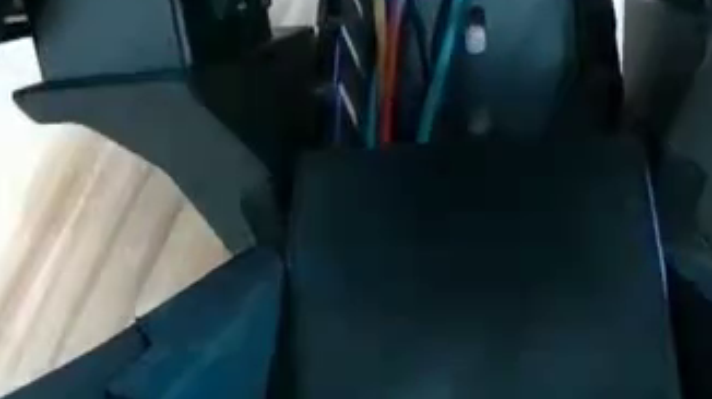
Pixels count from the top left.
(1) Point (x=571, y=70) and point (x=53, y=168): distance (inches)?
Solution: 5.3 in
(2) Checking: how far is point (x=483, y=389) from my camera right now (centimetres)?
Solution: 8.6 cm
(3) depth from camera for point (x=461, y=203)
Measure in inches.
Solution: 3.6 in
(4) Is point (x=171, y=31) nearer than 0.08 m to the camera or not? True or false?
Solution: false
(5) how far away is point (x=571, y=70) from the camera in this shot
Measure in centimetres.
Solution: 10.7 cm
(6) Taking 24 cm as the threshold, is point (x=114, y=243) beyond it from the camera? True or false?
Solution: false
